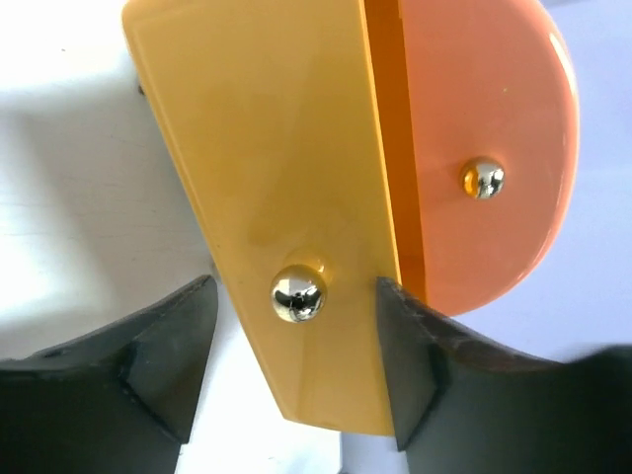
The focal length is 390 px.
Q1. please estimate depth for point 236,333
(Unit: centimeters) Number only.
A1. 35.8

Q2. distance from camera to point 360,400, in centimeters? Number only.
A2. 19.4

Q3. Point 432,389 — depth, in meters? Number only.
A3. 0.078

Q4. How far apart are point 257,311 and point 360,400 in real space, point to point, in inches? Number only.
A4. 2.8

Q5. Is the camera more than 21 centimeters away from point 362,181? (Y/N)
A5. N

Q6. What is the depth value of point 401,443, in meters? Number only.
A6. 0.105

